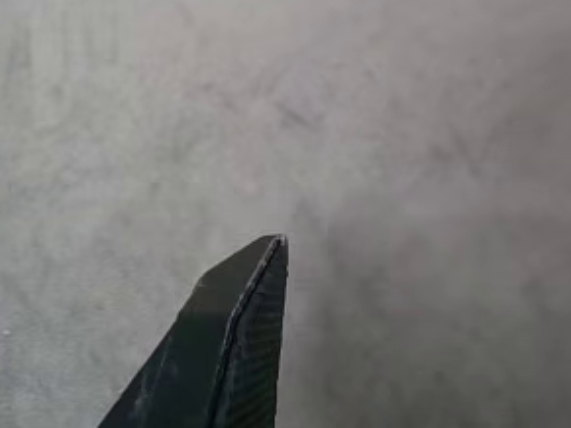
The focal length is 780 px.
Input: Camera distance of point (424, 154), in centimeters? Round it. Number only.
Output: 13
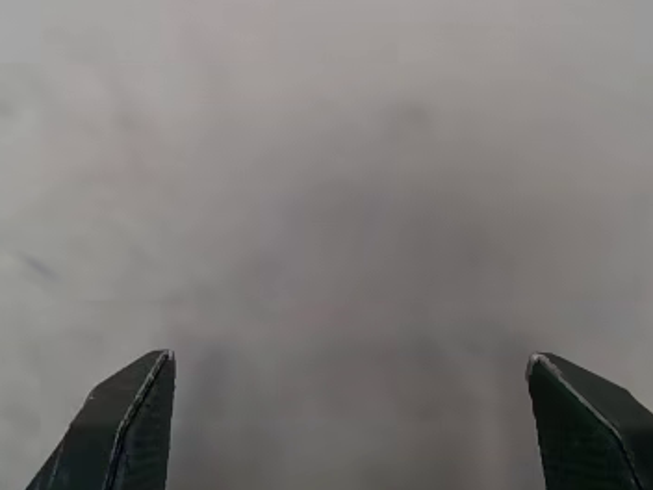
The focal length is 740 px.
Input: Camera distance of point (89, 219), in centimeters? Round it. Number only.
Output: 13
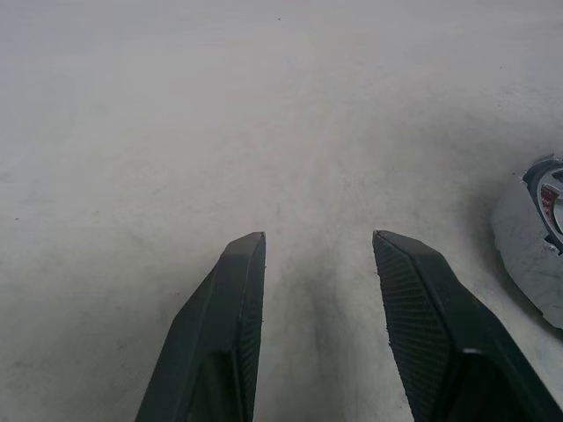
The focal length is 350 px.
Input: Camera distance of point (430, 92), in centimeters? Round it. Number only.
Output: 22
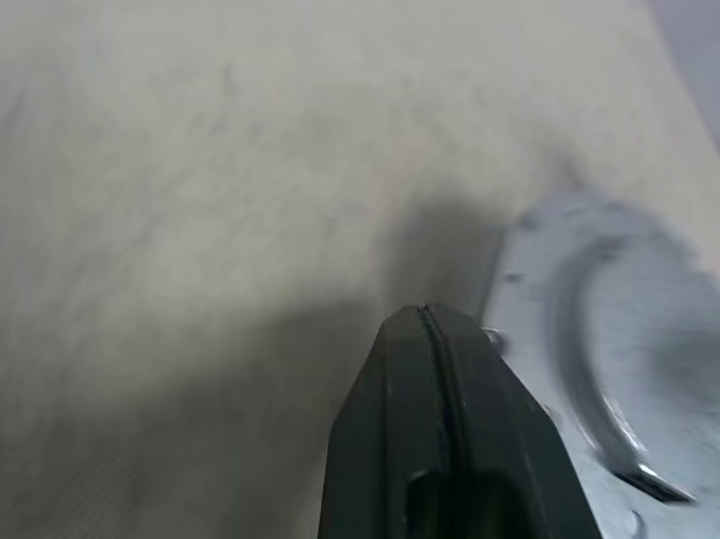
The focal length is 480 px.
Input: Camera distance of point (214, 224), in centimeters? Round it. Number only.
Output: 10
